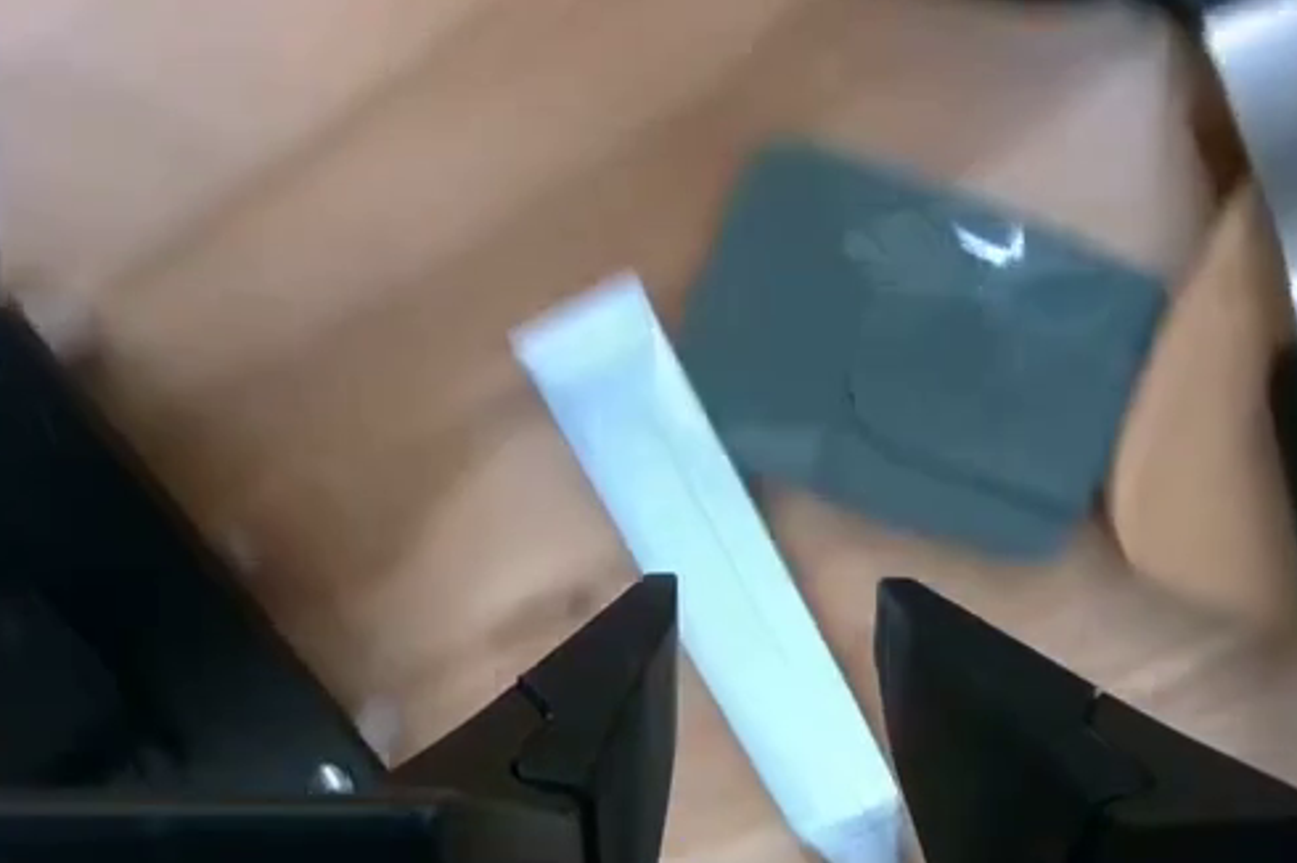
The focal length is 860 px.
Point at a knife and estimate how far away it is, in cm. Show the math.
Pixel: (700, 562)
Edge pixels: (688, 655), (801, 597)
Size in the image = sqrt((801 - 688)**2 + (655 - 597)**2) = 127 px
Actual size ~ 2.9 cm
Distance = focal length * actual size / size in the image = 860 * 2.9 / 127 = 19.6 cm
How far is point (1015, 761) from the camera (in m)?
0.064
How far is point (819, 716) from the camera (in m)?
0.202
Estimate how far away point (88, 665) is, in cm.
16.7
